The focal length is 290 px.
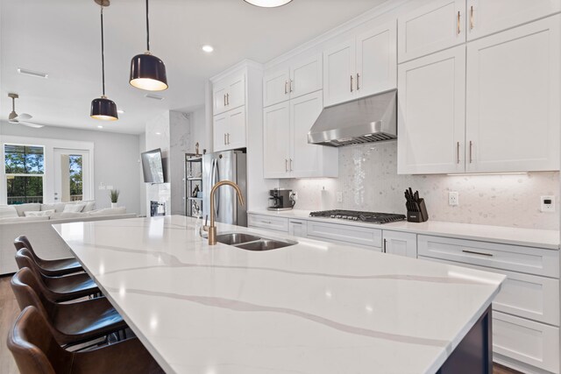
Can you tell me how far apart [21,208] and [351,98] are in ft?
24.0

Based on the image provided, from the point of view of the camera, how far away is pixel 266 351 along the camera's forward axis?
1.98 feet

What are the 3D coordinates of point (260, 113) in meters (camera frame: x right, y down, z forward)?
(-0.26, -0.97, 3.87)

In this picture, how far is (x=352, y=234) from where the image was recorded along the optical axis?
8.48 feet

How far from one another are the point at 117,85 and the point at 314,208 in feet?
11.7

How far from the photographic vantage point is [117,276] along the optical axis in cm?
113

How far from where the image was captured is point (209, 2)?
2502 mm

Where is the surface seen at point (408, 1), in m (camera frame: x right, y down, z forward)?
(1.08, -1.57, 2.47)

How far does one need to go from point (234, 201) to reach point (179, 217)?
888mm

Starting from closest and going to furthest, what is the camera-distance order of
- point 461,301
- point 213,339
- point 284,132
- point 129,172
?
point 213,339 → point 461,301 → point 284,132 → point 129,172

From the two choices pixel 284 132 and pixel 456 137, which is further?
pixel 284 132

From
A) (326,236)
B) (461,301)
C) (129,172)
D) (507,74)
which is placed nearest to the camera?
(461,301)

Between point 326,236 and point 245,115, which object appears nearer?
point 326,236

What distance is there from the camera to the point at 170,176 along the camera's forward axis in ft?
20.4

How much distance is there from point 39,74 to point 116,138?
15.1 ft

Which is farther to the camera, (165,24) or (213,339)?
(165,24)

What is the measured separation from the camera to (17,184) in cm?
685

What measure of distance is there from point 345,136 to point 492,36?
4.03 ft

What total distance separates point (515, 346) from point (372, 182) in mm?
1700

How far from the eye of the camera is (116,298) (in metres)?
0.92

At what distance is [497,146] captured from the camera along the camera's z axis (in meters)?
2.02

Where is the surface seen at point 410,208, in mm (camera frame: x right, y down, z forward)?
(1132, 183, 2545)

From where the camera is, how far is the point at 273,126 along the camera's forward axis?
12.2ft
